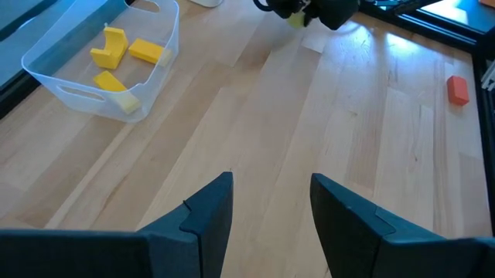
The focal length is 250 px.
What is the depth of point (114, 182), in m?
0.32
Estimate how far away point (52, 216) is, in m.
0.29
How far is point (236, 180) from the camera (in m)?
0.35
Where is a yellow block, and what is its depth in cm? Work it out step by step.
Location: (107, 57)
Endpoints: (99, 66), (119, 29)
Size in the image = sqrt((119 - 99)^2 + (66 - 29)^2) = 42 px
Real size: about 6.9 cm
Distance from the camera = focal length * real size / size in the image = 250 * 6.9 / 42 = 41.1 cm
